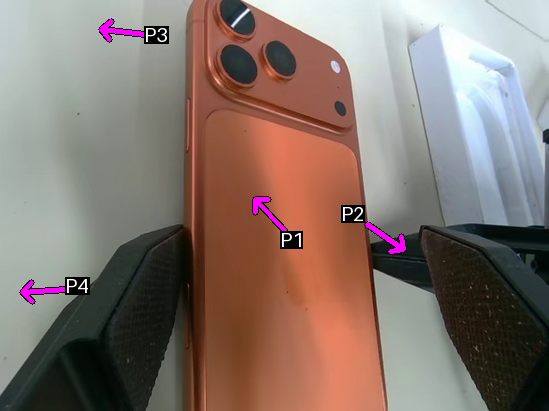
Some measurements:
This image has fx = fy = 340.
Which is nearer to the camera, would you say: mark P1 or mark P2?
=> mark P1
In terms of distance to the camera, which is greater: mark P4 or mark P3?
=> mark P3
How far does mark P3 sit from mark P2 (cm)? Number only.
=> 12.6
